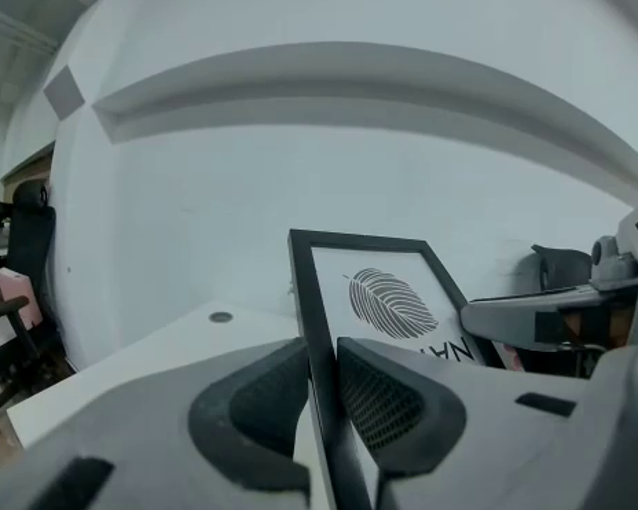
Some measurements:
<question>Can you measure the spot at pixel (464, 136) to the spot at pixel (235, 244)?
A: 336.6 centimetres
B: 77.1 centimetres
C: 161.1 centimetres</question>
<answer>B: 77.1 centimetres</answer>
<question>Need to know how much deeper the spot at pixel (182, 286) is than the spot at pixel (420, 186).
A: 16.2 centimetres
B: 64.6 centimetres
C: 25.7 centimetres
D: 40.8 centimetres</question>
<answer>A: 16.2 centimetres</answer>
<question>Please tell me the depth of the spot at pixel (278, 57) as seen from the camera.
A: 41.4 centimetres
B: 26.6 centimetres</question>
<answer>A: 41.4 centimetres</answer>
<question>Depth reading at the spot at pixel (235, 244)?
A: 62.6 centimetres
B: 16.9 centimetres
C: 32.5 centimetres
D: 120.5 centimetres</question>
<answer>A: 62.6 centimetres</answer>
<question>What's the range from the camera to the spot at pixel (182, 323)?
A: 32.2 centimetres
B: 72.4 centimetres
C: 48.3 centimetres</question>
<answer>C: 48.3 centimetres</answer>
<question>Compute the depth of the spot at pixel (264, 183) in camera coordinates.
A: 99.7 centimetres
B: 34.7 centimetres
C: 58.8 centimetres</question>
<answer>C: 58.8 centimetres</answer>
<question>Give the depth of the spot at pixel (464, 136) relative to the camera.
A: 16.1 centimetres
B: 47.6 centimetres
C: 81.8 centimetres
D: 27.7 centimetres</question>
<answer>B: 47.6 centimetres</answer>
